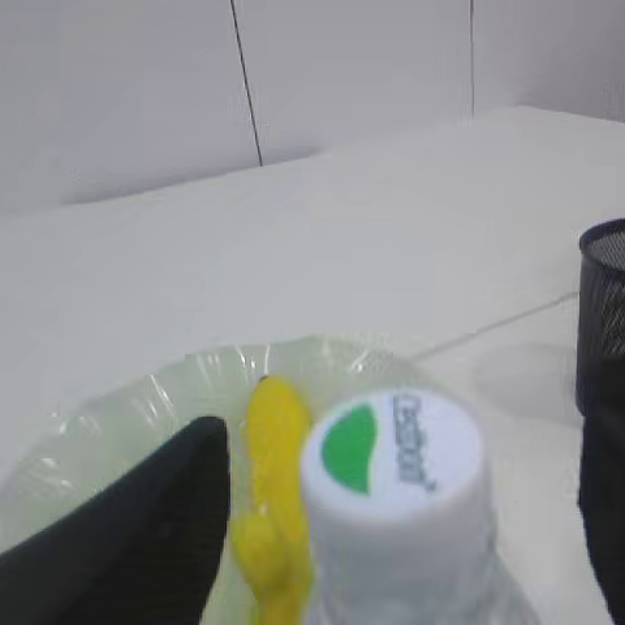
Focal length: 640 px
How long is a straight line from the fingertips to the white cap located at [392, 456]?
0.019 metres
